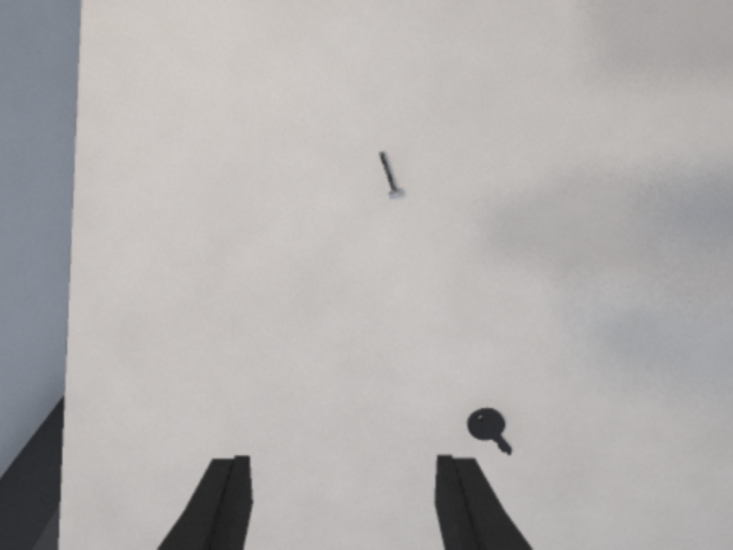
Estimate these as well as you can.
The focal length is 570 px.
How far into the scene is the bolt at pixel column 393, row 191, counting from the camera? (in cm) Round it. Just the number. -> 31
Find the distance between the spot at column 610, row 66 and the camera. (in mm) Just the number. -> 285
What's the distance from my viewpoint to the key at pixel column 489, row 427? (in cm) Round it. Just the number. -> 37
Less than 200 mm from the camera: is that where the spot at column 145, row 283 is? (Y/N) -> N
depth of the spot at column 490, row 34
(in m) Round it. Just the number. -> 0.28
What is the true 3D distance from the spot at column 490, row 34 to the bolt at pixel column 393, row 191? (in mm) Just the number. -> 88
